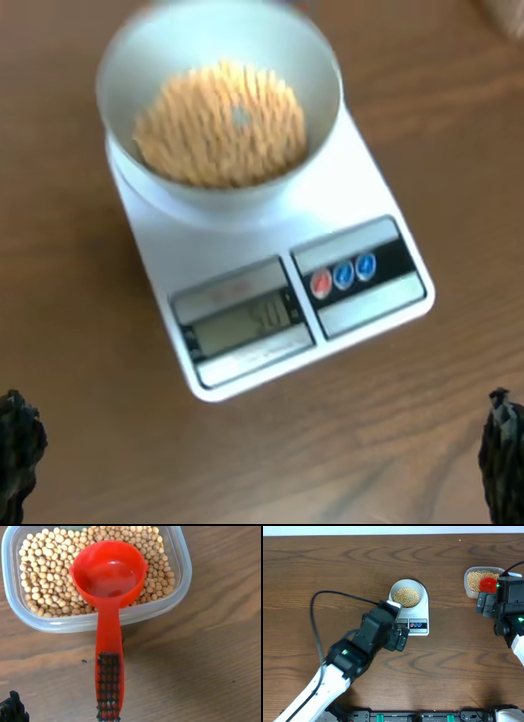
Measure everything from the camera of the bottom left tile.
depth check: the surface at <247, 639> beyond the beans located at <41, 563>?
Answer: yes
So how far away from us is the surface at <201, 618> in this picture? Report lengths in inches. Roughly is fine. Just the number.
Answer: 11
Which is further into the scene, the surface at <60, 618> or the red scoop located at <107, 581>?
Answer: red scoop located at <107, 581>
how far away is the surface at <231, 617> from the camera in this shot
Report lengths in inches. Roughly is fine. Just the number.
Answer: 11
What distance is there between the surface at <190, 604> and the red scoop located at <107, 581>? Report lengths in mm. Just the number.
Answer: 106
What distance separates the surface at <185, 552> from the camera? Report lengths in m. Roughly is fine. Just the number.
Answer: 0.22
